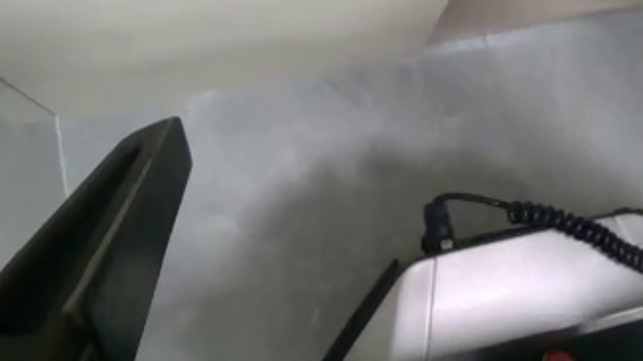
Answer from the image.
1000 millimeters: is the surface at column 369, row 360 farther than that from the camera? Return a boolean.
False
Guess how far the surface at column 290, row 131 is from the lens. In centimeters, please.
82.3 centimeters.
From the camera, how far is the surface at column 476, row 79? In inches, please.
33.4 inches.
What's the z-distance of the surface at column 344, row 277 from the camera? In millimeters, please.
799 millimeters.
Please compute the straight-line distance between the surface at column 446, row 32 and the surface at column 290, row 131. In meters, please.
0.231 meters.
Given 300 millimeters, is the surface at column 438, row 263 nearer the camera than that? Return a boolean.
False
